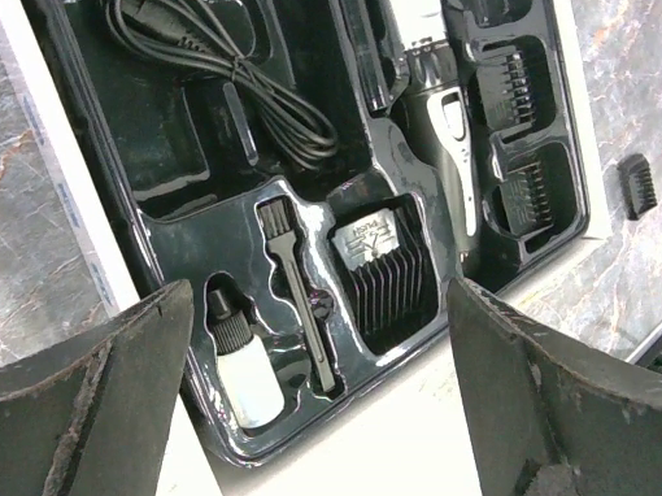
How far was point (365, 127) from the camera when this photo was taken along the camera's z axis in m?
0.211

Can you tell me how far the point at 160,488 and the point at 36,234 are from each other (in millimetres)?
121

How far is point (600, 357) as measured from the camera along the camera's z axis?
0.301 feet

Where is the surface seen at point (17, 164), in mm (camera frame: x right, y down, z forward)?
(-117, -31, 186)

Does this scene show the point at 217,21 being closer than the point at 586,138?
Yes

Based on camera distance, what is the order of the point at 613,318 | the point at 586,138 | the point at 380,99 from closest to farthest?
1. the point at 380,99
2. the point at 586,138
3. the point at 613,318

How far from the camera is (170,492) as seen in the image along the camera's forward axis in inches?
8.89

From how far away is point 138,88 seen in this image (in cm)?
19.6

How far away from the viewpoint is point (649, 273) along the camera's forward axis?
0.471 m

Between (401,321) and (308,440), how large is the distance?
0.066 metres

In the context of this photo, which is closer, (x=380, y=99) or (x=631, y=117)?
(x=380, y=99)

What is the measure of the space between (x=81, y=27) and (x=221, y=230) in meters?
0.090

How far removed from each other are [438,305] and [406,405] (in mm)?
93

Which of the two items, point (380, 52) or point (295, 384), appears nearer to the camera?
point (295, 384)

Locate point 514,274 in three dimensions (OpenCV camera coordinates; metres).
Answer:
(0.098, 0.014, 0.272)

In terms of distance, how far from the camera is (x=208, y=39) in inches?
7.71

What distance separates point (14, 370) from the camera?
0.085 meters

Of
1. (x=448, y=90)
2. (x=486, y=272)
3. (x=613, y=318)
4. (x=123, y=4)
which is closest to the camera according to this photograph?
(x=123, y=4)

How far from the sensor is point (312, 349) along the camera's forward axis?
0.202 meters

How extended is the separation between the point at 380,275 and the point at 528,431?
13.2 centimetres

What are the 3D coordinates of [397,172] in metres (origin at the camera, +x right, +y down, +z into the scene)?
(0.029, -0.033, 0.223)

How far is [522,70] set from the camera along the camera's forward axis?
0.276 meters
